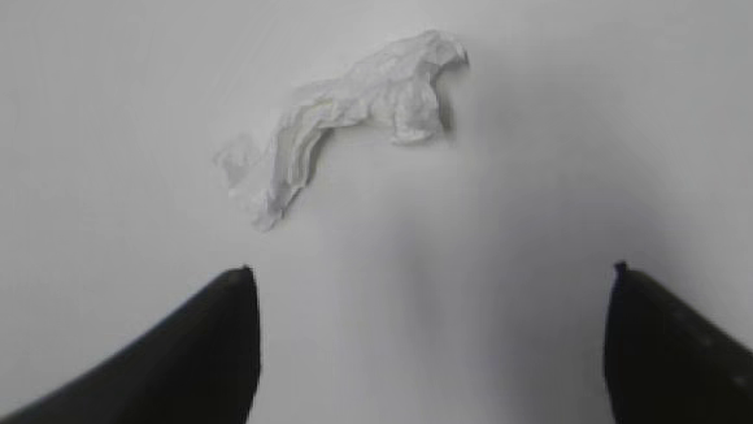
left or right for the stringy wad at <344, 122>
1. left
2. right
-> 1
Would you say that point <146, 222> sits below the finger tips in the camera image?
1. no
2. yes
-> 1
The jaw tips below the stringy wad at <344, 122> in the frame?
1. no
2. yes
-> 2
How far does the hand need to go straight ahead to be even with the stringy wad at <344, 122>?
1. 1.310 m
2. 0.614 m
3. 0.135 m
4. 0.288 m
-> 3
